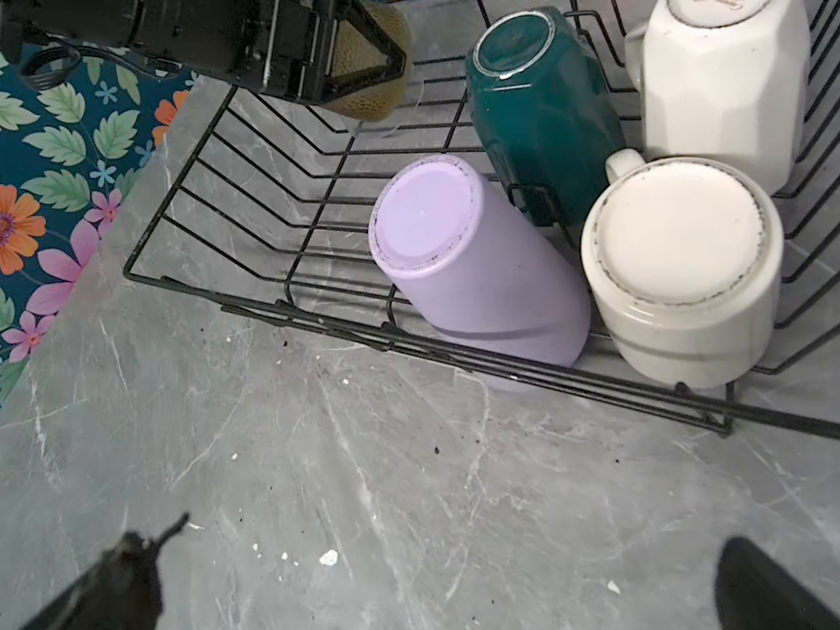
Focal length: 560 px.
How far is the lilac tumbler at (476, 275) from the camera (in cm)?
25.5
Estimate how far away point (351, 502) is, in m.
0.374
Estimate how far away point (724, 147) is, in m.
0.286
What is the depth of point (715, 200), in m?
0.248
